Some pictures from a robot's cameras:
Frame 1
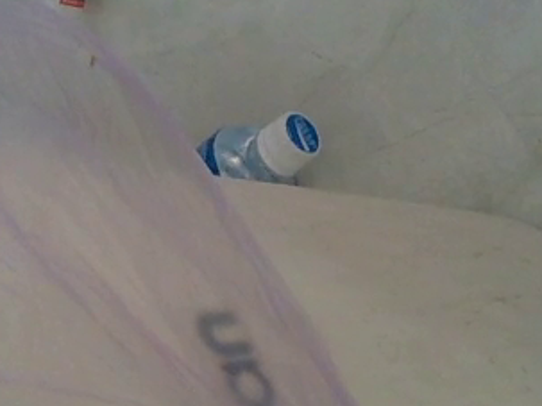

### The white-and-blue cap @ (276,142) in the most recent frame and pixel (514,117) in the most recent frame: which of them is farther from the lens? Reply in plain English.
The white-and-blue cap @ (276,142) in the most recent frame, I'd say.

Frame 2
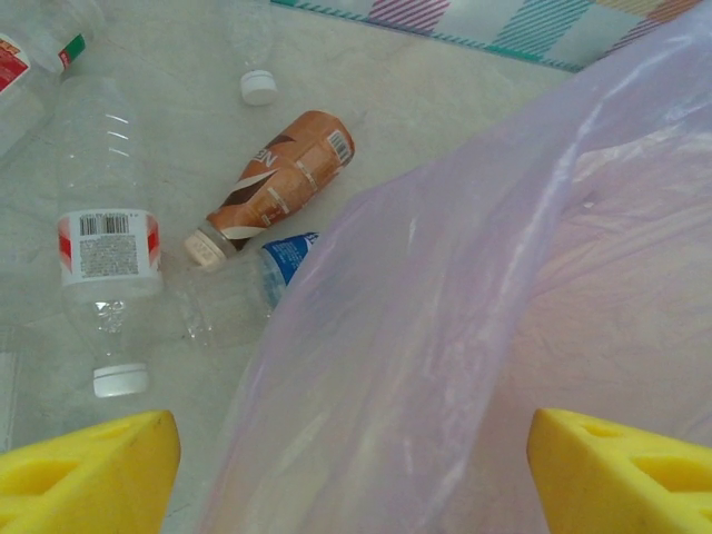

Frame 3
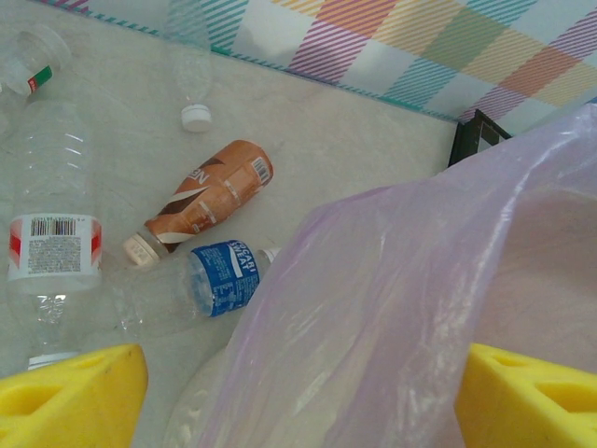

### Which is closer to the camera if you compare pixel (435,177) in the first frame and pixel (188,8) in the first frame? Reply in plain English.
Pixel (435,177) in the first frame sits closer.

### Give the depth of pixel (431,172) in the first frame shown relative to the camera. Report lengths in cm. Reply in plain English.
That's 37.4 cm.

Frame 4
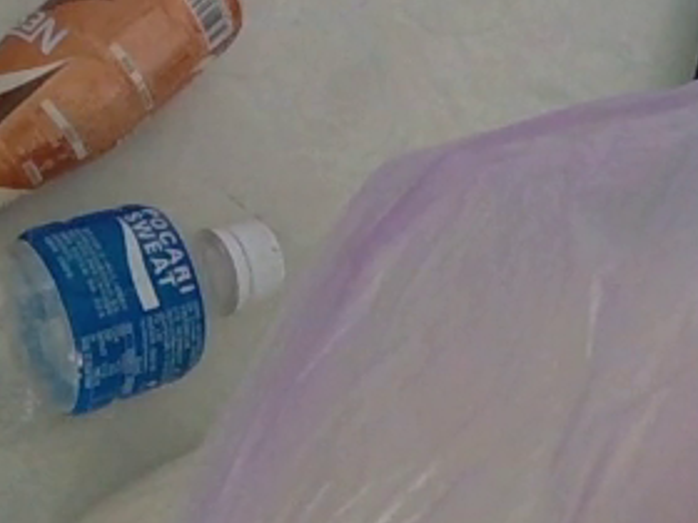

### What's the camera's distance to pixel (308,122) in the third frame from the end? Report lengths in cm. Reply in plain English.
About 36.1 cm.

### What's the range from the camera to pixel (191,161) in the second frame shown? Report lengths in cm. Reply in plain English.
37.9 cm, roughly.

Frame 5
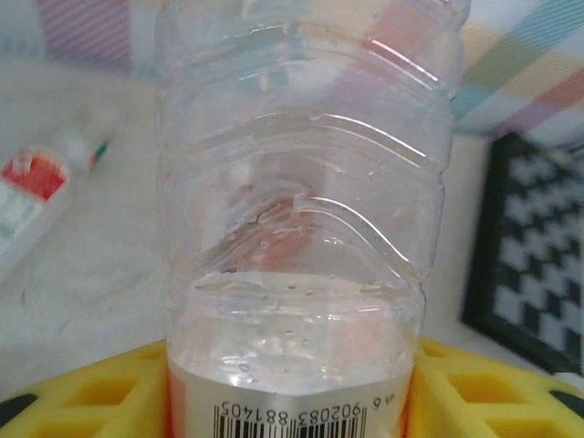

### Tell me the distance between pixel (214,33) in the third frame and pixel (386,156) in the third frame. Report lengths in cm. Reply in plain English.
I'd say 29.5 cm.

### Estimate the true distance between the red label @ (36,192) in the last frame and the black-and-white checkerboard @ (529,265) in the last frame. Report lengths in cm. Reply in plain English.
It's about 60.5 cm.

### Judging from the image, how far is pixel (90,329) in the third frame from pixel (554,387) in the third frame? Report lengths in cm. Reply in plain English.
About 33.1 cm.

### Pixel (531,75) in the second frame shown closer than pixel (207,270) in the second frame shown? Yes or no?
No.

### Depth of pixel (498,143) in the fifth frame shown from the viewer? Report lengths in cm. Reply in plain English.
Approximately 61.3 cm.

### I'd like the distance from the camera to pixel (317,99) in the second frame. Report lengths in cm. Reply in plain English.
Around 44.3 cm.

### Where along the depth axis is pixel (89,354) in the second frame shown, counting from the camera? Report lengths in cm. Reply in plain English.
The camera is 31.2 cm from pixel (89,354) in the second frame shown.

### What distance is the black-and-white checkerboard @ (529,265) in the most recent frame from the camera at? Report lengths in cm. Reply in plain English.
Roughly 51.2 cm from the viewpoint.

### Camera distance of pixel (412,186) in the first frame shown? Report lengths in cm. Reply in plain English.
38.3 cm or so.

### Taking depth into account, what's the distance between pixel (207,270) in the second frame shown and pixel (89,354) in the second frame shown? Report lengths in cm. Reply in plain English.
About 10.3 cm, straight-line.

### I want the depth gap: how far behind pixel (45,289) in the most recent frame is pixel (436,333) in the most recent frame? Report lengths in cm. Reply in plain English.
It's 14.1 cm deeper.

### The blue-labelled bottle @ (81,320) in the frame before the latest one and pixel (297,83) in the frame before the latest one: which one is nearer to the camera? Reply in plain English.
I'd say the blue-labelled bottle @ (81,320) in the frame before the latest one.

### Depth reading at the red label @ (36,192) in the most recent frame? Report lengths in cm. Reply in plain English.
The depth is 29.1 cm.

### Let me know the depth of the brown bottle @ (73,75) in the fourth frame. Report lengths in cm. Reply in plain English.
I'd say 32.9 cm.

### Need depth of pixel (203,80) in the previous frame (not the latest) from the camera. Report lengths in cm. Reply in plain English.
I'd estimate 41.4 cm.

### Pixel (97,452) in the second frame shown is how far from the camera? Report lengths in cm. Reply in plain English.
Looks like 7.1 cm.

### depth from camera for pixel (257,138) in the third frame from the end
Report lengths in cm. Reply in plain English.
46.0 cm or so.

